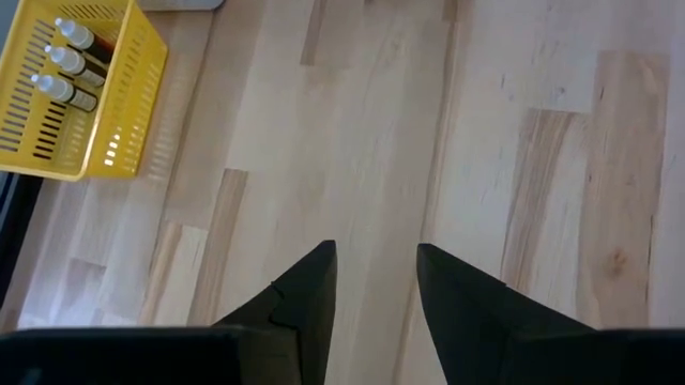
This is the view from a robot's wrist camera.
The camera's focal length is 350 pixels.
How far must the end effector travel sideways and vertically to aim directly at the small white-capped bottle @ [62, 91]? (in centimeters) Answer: 25.0 left and 3.9 up
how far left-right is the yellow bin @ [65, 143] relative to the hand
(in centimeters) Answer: 27.0 left
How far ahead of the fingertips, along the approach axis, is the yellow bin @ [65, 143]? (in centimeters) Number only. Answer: 21.8
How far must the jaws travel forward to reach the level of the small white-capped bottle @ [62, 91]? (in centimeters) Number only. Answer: 20.6
